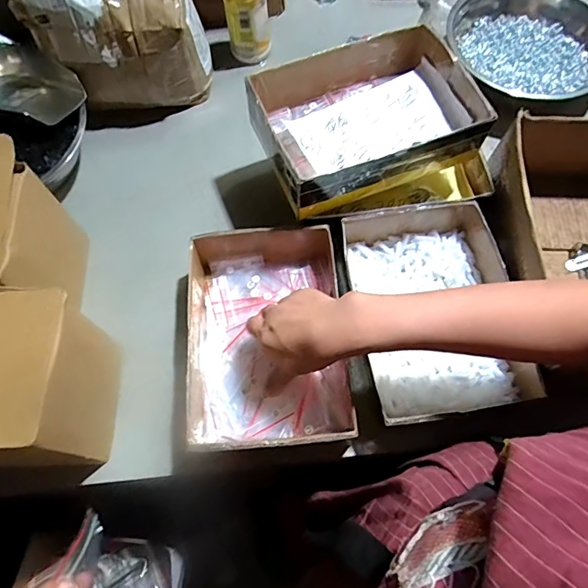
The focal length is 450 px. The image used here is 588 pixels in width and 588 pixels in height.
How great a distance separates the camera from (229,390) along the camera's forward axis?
1.693 ft

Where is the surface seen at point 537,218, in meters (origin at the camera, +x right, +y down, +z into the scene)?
(0.331, -0.102, 0.612)

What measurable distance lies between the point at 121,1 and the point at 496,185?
529 mm

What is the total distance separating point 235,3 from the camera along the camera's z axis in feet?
2.16

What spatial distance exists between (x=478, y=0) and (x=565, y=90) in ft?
0.62

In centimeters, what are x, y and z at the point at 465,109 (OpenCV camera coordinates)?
(21.0, -22.5, 54.9)

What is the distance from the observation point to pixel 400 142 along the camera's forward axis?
0.56 metres

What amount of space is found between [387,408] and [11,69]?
2.231ft

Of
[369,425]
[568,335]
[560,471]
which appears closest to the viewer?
[560,471]

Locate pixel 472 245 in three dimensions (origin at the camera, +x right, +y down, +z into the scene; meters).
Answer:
(0.228, -0.061, 0.574)

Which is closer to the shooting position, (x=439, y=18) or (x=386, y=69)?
(x=386, y=69)

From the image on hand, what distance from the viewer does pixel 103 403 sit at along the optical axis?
50.6 cm

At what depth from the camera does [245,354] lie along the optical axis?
20.71 inches

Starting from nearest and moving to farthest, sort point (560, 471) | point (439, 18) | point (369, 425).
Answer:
1. point (560, 471)
2. point (369, 425)
3. point (439, 18)

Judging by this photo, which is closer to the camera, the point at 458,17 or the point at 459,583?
the point at 459,583

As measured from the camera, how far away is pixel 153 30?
0.58m

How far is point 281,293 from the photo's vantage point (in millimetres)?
565

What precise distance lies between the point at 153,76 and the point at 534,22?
0.60 m

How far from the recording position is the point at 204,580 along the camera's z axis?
39.49 inches

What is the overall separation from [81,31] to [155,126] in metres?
0.16

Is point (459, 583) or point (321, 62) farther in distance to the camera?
point (321, 62)

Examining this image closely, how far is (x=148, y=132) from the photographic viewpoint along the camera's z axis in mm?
701
